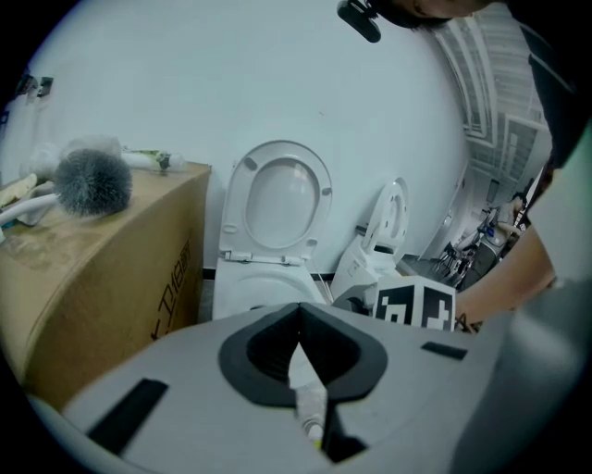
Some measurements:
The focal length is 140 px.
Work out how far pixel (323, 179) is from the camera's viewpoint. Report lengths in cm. 44.3 cm
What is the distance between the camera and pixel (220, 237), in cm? 38.7 cm
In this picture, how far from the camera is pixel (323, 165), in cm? 42.4 cm
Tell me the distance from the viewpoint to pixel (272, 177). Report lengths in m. 0.392 m
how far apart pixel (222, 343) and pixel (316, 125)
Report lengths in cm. 74.3 cm
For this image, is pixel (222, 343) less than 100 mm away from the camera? yes
